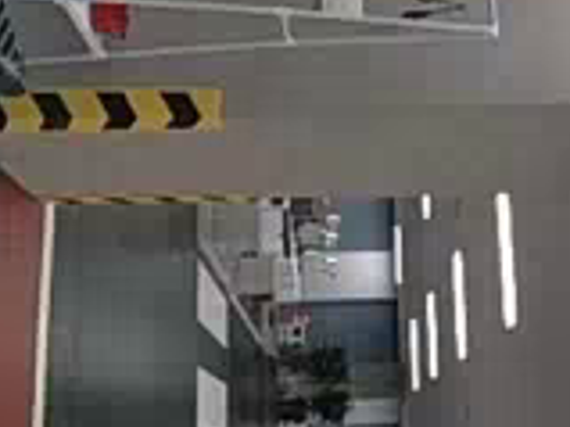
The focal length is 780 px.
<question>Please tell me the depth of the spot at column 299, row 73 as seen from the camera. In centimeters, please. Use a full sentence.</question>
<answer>Seen from the camera, the spot at column 299, row 73 lies at a depth of 233.6 centimeters.</answer>
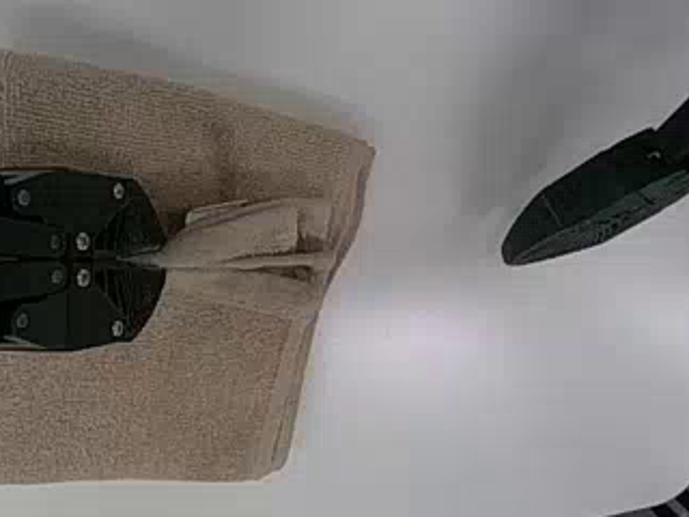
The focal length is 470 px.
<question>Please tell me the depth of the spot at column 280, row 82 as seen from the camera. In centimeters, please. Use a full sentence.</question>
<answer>Seen from the camera, the spot at column 280, row 82 lies at a depth of 22.9 centimeters.</answer>
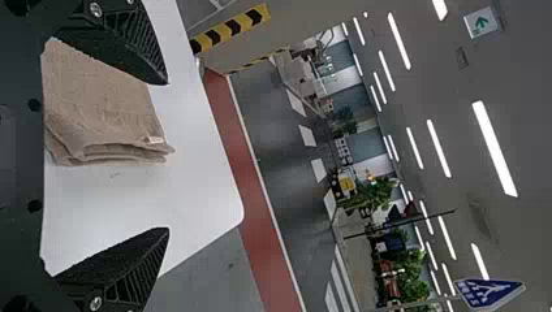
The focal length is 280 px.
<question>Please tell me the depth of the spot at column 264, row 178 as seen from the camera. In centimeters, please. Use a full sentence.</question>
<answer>Seen from the camera, the spot at column 264, row 178 lies at a depth of 350.6 centimeters.</answer>
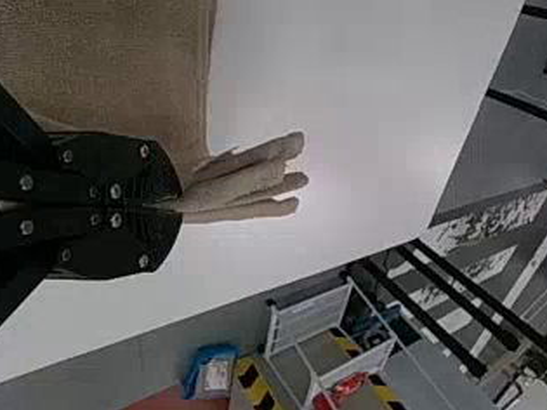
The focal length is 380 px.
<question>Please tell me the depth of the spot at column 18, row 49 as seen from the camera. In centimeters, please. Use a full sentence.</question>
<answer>Seen from the camera, the spot at column 18, row 49 lies at a depth of 26.2 centimeters.</answer>
